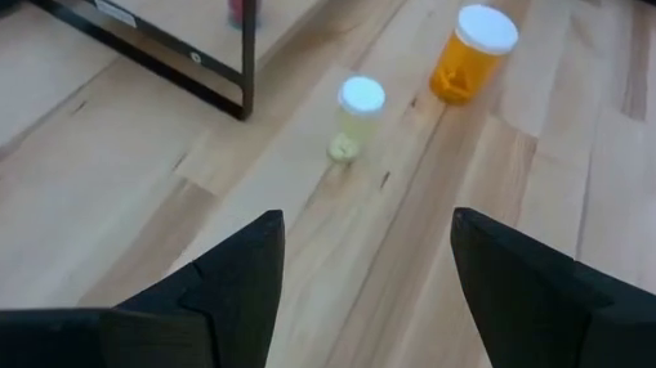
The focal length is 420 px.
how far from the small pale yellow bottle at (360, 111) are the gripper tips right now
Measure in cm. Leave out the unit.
13.6
